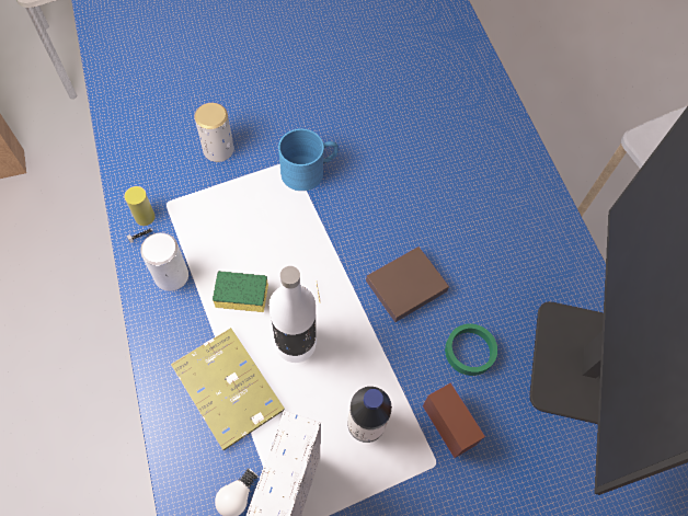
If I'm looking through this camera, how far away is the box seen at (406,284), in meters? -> around 1.30 m
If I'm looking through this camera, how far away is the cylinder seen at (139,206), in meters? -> around 1.31 m
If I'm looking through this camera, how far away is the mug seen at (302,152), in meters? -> around 1.45 m
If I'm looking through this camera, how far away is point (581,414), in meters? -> around 1.22 m
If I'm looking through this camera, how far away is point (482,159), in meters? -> around 1.48 m
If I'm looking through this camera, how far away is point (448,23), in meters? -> around 1.65 m
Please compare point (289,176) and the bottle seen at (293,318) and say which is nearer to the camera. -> the bottle seen at (293,318)
